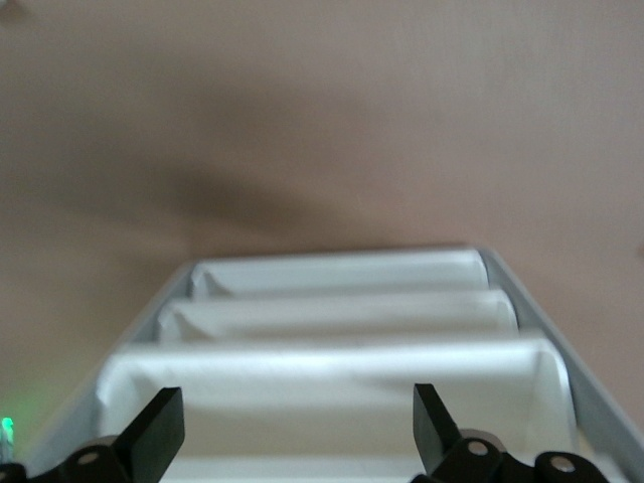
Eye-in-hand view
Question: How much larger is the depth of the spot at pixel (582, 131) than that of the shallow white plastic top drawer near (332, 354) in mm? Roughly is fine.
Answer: 86

